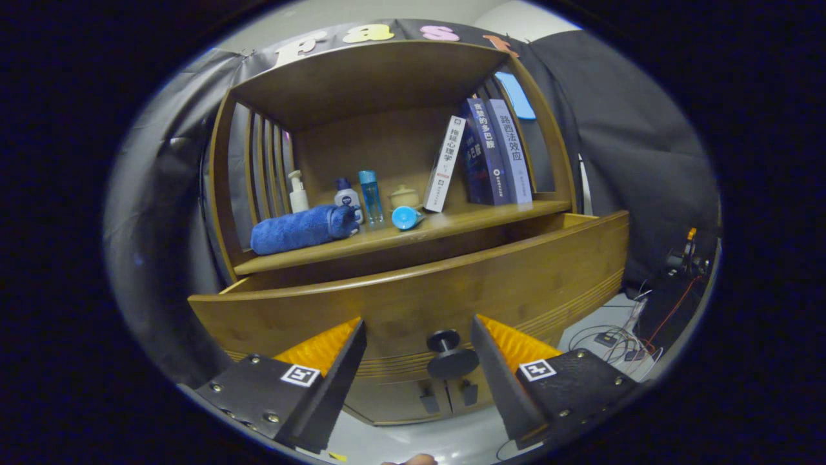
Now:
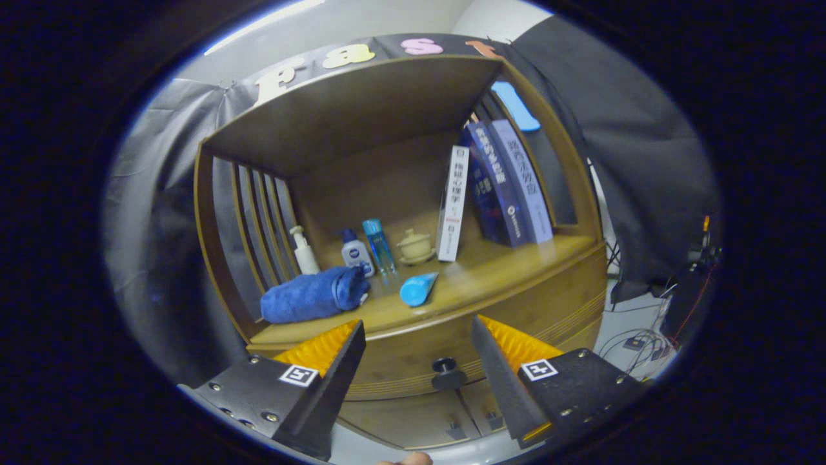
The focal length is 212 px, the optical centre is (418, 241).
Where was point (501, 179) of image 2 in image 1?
[490, 145]
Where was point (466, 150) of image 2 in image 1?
[463, 120]
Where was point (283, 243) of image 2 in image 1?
[280, 185]
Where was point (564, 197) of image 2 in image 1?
[549, 182]
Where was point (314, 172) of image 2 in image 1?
[319, 128]
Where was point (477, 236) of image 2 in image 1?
[462, 199]
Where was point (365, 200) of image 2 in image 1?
[363, 157]
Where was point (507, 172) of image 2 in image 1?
[497, 141]
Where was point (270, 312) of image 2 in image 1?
[260, 241]
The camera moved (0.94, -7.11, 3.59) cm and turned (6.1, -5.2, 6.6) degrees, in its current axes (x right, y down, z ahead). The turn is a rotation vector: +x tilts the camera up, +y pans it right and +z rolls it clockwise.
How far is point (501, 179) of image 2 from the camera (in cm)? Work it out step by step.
In image 1: (490, 145)
Lens distortion: too large to triangulate
Depth by eye ≈ 32.9 cm
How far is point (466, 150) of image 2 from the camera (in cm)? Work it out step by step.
In image 1: (463, 120)
Lens distortion: too large to triangulate
Depth by eye ≈ 37.2 cm
